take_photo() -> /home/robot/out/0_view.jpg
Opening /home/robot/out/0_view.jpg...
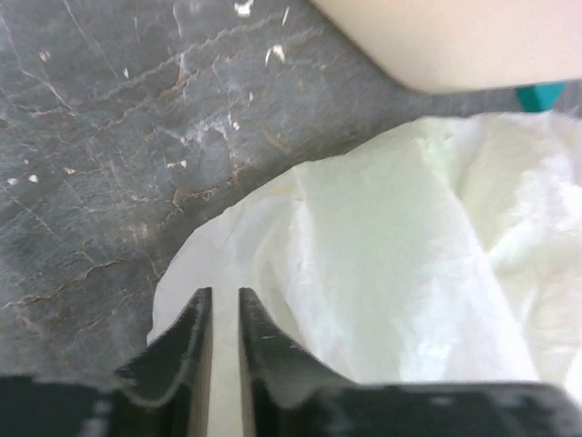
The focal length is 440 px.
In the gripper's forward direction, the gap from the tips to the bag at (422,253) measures 1.0 cm.
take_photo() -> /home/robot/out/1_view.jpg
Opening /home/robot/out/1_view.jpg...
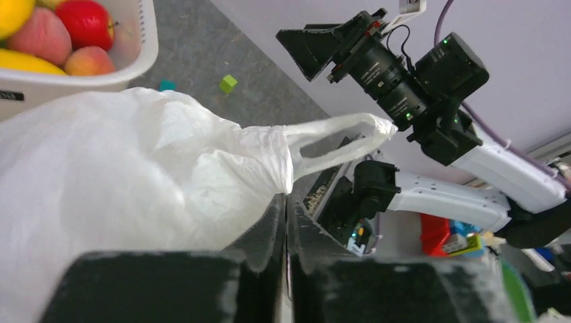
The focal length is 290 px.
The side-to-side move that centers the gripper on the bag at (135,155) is 7.7 cm to the left.
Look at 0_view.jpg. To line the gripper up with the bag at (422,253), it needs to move 6.7 cm to the right.
